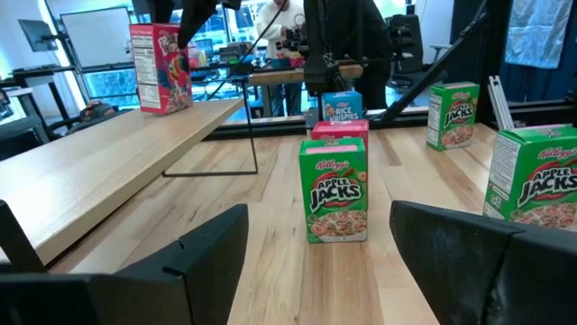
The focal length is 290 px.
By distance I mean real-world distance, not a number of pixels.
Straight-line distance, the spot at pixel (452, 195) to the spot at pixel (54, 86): 372.0 cm.
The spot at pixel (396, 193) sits 45.3 cm from the camera.
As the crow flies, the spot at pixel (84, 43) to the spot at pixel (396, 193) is 403.5 cm.
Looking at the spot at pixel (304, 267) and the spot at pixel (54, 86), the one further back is the spot at pixel (54, 86).
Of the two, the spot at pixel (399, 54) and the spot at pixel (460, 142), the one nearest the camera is the spot at pixel (460, 142).
